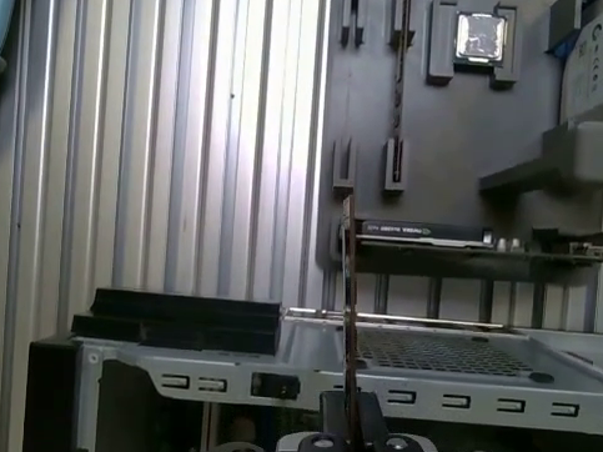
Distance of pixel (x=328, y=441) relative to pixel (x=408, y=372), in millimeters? They're about 91 millimeters apart.
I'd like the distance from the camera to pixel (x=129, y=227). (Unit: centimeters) Maybe 36.8 centimeters.
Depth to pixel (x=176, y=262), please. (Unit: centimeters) About 36.6 centimeters from the camera.
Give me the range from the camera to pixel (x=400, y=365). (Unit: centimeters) 21.3 centimeters.
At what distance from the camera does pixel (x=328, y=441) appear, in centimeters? 12.0 centimeters from the camera.
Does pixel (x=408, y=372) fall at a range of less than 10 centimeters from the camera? nope
